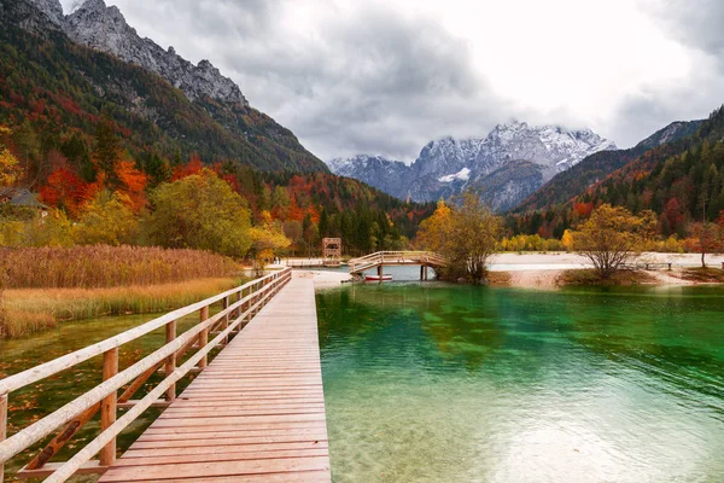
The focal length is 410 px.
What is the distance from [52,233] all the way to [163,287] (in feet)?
52.1

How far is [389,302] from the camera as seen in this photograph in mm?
27141

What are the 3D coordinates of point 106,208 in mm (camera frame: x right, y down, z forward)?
(-23027, -2994, 36844)

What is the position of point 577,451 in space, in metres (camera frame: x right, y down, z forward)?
(3.79, 3.69, 7.19)

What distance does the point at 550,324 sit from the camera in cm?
1930

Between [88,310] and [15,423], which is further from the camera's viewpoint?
[88,310]

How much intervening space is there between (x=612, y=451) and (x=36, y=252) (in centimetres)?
2233

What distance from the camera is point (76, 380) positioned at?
988cm

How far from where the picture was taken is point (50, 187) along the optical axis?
60.0 metres

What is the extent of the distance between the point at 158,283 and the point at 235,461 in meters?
18.4

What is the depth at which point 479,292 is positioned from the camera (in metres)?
32.8

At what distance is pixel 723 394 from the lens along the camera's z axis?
10.0 meters

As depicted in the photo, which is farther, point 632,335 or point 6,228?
point 6,228

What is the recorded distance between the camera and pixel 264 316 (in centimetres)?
1539

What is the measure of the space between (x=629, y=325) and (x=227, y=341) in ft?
58.3

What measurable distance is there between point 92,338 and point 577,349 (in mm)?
16640

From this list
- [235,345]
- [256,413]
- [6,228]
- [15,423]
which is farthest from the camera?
[6,228]

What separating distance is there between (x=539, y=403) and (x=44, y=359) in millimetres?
13005

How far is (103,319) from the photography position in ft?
55.7

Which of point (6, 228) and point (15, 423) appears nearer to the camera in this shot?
point (15, 423)

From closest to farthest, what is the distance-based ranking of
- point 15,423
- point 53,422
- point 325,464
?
point 53,422 < point 325,464 < point 15,423

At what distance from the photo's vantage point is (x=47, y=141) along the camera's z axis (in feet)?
222

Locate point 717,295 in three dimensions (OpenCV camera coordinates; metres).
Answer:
(27.22, 4.11, 31.28)
